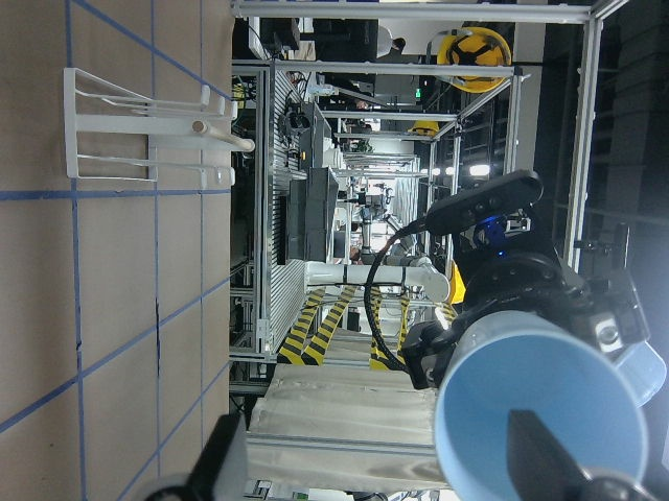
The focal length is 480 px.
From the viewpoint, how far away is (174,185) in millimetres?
927

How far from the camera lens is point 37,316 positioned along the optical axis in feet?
1.814

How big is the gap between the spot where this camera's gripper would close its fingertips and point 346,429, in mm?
2548

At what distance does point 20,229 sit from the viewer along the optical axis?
519 mm

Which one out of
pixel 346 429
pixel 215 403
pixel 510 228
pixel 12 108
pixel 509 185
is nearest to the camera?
pixel 509 185

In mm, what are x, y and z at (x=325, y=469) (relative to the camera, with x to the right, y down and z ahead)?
(-54, 990, 2210)

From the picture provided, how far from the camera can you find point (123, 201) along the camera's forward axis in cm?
74.1

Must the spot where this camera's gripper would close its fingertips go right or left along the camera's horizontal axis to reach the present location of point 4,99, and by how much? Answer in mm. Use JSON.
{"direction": "left", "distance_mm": 348}

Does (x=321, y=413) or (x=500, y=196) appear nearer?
(x=500, y=196)

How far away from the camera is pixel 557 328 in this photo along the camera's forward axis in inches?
9.79

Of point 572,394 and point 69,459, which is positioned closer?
point 572,394

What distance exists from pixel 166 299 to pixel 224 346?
44.6 cm

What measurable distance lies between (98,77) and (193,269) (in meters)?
0.495

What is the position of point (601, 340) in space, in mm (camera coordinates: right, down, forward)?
(144, 48, 263)

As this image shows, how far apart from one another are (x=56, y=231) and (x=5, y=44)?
20.9cm

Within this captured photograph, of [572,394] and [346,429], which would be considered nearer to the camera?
[572,394]

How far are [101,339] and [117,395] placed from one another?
10.9 cm

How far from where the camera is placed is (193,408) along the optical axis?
3.637 feet

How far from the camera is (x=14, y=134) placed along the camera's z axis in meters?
0.502

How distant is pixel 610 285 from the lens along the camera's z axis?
286 mm

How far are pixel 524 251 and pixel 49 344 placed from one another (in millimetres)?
543

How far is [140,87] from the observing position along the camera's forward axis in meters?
0.774

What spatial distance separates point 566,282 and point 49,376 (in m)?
0.574

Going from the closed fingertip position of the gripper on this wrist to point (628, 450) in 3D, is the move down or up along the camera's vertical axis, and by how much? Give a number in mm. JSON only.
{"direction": "down", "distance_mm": 32}

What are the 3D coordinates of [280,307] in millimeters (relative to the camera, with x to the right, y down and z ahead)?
(-257, 249, 2196)

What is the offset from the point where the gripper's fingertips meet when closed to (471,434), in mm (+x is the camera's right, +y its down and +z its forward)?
(56, 35, 86)

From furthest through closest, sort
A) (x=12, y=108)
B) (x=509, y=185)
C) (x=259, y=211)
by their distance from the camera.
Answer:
(x=259, y=211) → (x=12, y=108) → (x=509, y=185)
